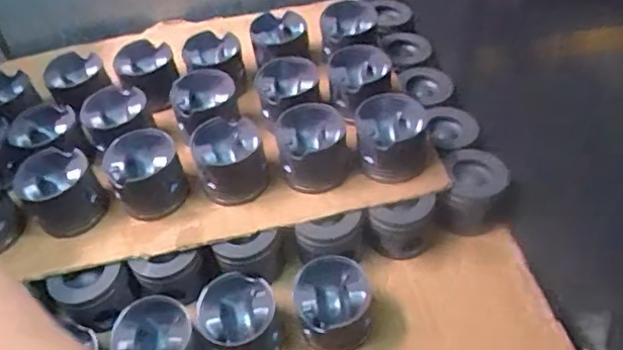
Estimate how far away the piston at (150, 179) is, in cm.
72.7
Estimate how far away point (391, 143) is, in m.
0.69
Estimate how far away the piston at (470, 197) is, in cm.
74.9
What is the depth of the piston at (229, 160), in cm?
74.8
